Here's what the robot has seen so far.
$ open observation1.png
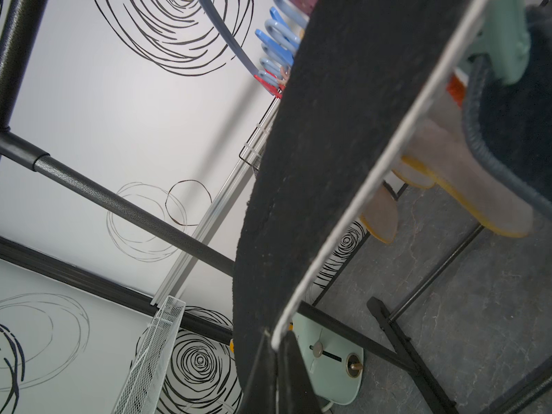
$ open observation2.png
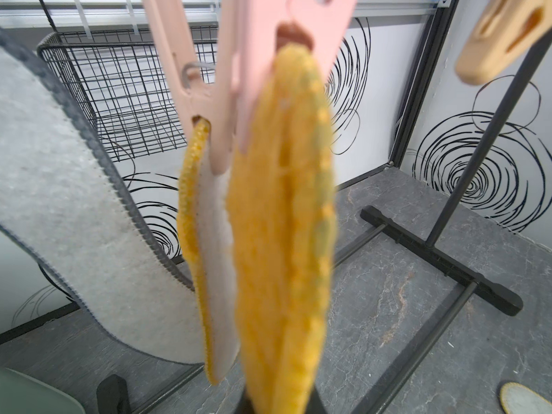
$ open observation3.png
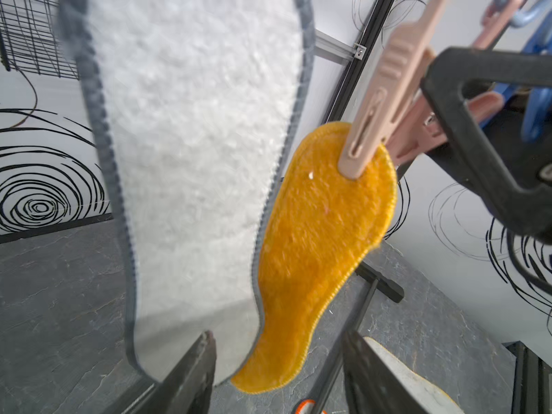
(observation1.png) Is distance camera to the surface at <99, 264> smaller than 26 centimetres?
no

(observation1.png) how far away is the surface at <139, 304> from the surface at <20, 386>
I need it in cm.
25.0 centimetres

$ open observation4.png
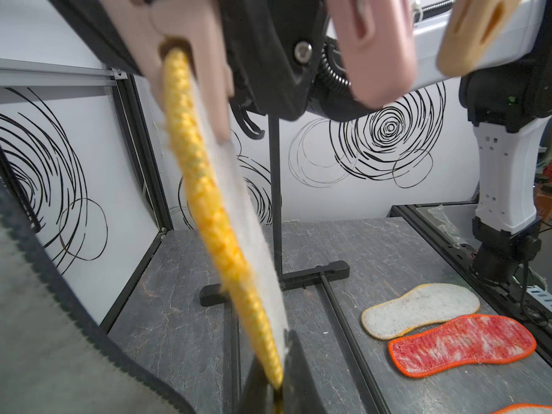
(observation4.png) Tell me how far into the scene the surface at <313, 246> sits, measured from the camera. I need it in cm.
59.6 centimetres

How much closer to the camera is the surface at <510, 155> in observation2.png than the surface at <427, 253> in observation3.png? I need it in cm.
14.1 centimetres

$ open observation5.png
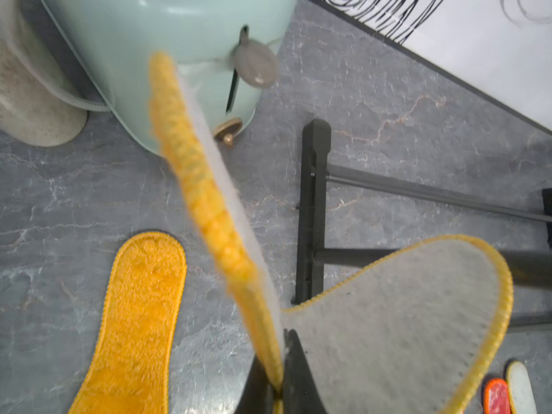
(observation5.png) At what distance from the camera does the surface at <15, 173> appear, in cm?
19.7 centimetres

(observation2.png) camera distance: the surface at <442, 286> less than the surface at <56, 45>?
no

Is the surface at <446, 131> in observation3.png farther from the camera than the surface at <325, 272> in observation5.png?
no

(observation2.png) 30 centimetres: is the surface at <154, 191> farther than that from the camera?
yes

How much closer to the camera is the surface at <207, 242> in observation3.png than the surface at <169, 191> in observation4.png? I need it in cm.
60.8 centimetres

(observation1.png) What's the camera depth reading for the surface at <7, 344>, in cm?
42.9 centimetres

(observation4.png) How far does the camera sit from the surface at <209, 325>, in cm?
41.5 centimetres

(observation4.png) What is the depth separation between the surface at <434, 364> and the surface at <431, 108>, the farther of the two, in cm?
28.7 centimetres

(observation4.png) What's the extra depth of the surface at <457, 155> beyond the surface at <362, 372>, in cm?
35.1 centimetres

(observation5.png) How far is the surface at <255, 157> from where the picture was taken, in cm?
27.4 centimetres

